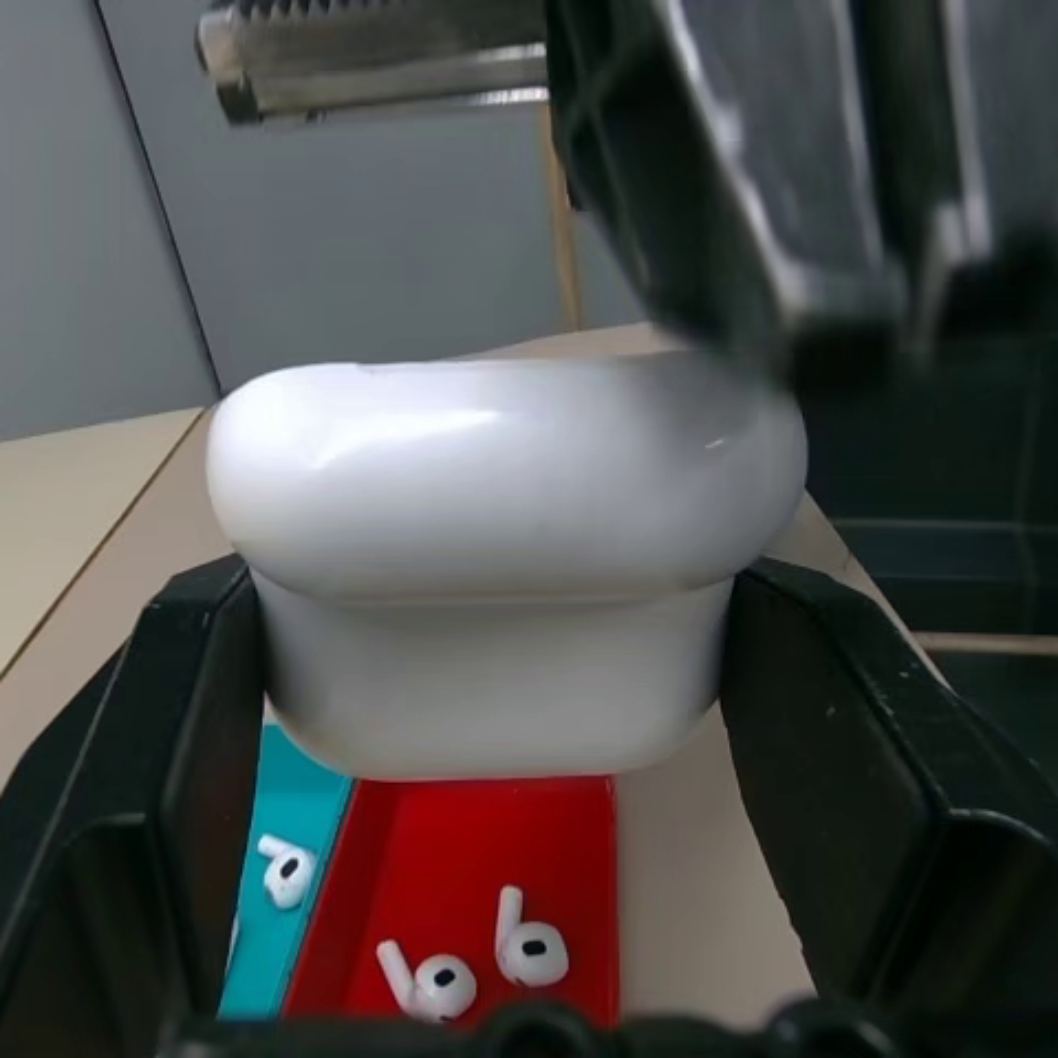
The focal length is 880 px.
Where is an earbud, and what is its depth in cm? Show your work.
Position in the image: (530, 948)
Endpoints: (497, 936), (560, 936)
Apparent span = 560 − 497 = 63 px
Real span ≈ 1.6 cm
Distance from the camera = focal length × real span ÷ apparent span = 880 × 1.6 ÷ 63 = 22.3 cm
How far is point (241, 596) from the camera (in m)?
0.083
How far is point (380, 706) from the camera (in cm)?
8.8
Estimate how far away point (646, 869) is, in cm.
23.9
